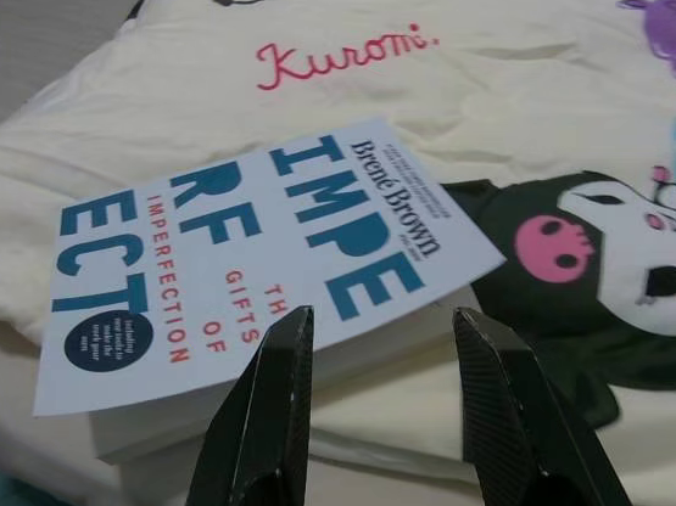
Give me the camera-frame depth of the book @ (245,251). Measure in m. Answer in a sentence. That's 0.244m.
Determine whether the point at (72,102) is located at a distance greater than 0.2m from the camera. Yes.
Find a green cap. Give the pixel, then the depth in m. I can't spot any green cap.
